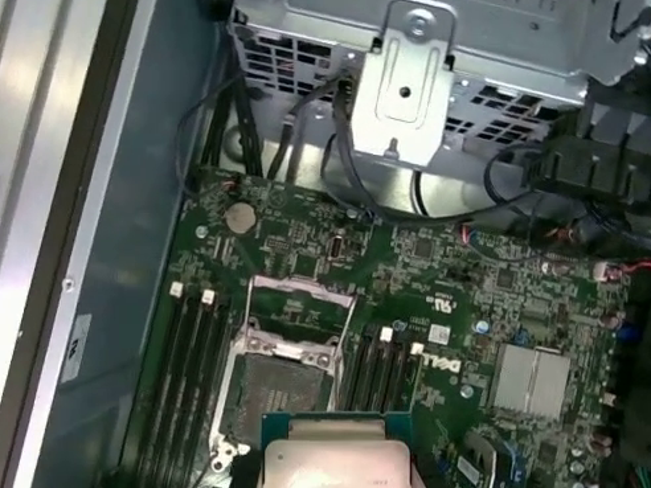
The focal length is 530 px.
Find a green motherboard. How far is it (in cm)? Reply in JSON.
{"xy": [482, 336], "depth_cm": 34.4}
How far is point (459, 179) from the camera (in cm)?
36.7
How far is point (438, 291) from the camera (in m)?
0.349
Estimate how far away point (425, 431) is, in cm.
34.3
